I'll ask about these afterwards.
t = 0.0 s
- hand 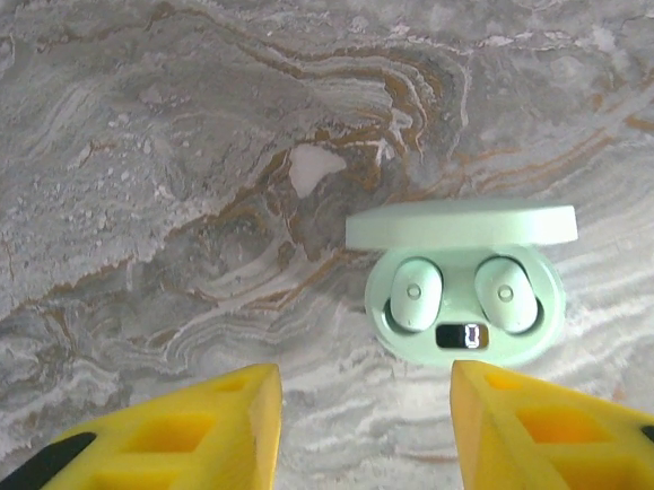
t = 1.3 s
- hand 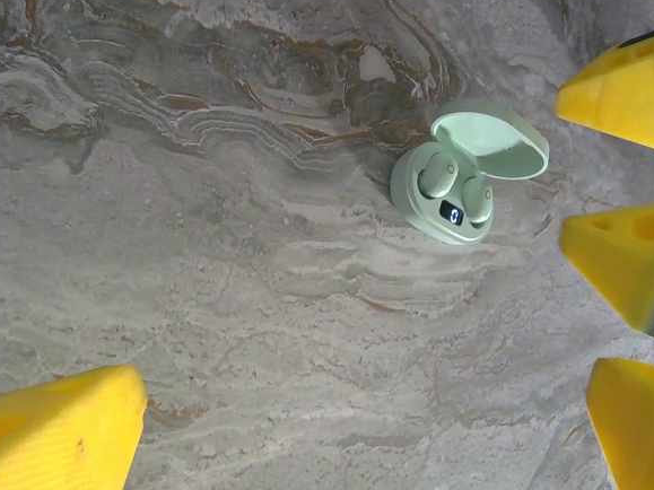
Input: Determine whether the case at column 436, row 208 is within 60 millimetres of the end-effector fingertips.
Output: No.
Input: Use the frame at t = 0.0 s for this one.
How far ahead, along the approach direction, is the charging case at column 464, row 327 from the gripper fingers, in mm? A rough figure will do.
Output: 38 millimetres.
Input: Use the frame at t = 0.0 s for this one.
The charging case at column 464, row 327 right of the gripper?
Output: Yes.
